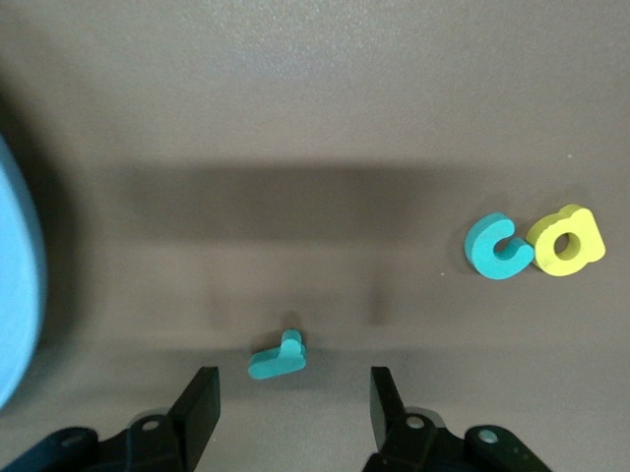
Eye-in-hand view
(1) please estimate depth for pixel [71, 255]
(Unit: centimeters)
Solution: 14.7 centimeters
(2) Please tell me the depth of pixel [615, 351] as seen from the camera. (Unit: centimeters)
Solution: 17.0 centimeters
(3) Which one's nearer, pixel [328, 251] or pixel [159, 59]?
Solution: pixel [159, 59]
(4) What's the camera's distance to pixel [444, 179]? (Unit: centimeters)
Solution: 14.2 centimeters
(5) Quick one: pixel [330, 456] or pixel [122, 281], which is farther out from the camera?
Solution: pixel [330, 456]
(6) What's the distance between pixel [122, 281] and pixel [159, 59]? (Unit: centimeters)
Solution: 8.5 centimeters
